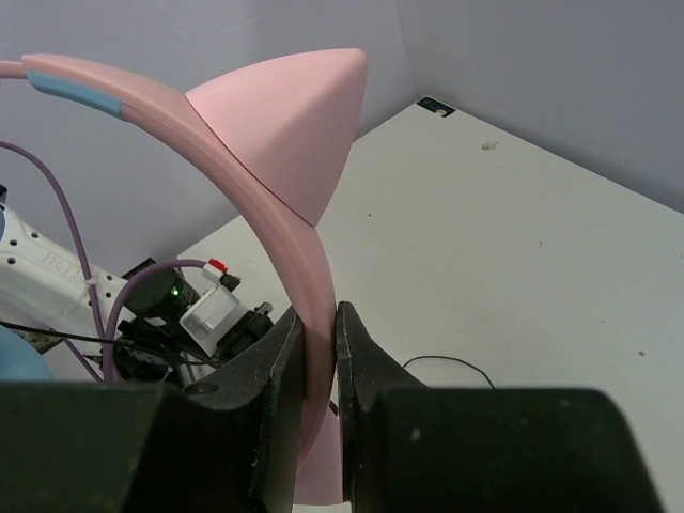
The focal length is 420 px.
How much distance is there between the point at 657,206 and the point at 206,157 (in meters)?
0.725

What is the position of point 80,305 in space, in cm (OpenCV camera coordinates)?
(-28.9, 4.7, 45.8)

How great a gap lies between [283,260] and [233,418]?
0.221 feet

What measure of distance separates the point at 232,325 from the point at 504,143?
0.659 meters

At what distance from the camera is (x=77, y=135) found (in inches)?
28.90

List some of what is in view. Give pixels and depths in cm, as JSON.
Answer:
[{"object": "curved pink headband", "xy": [251, 192], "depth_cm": 10.5}, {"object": "pointed pink ear", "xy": [294, 119], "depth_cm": 10.7}]

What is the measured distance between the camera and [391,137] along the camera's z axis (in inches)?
37.56

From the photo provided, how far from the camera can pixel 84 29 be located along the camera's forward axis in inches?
25.90

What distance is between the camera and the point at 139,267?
936 mm

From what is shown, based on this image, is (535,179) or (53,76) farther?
(535,179)

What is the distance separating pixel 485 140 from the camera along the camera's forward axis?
84.2 cm

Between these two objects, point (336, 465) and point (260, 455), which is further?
point (336, 465)

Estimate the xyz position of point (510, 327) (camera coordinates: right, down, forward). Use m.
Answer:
(0.232, 0.089, 0.575)

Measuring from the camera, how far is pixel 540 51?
0.666 m

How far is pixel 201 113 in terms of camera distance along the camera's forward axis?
0.104 meters

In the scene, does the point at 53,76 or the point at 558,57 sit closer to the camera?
the point at 53,76

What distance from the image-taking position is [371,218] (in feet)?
2.637

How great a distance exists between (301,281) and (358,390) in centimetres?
4.7
